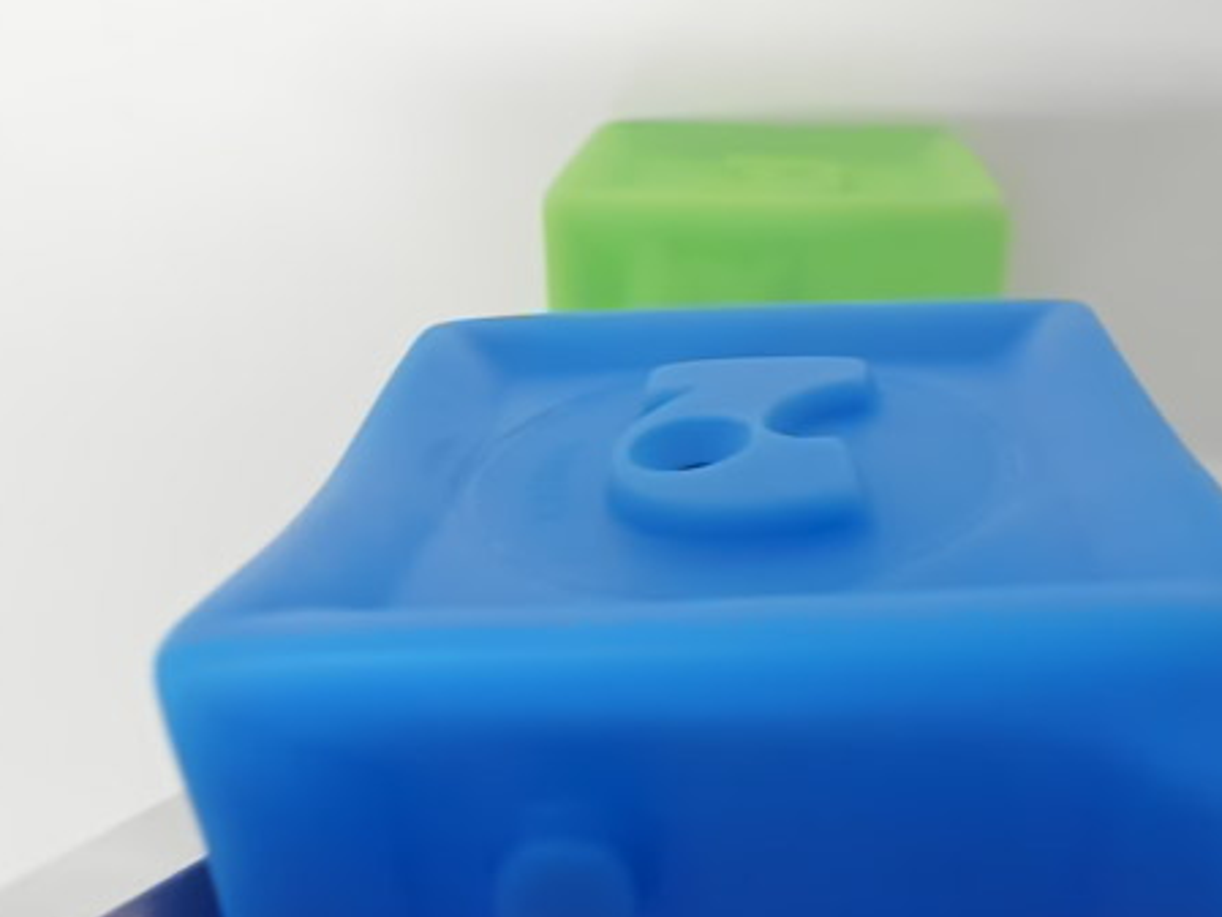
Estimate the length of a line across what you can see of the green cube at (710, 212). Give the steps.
Physical span: about 5.3 cm
Endpoints: (545, 218), (1002, 204)
Apparent span = sqrt((1002 - 545)^2 + (218 - 204)^2) = 457 px
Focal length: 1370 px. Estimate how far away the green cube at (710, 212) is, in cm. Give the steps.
Distance from the camera = focal length * physical span / apparent span = 1370 * 5.3 / 457 = 15.9 cm
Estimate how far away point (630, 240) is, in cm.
16.1
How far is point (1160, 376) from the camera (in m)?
0.220
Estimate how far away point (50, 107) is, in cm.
20.8
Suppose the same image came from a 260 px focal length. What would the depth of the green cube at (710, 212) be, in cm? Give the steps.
Distance from the camera = focal length * physical span / apparent span = 260 * 5.3 / 457 = 3.0 cm
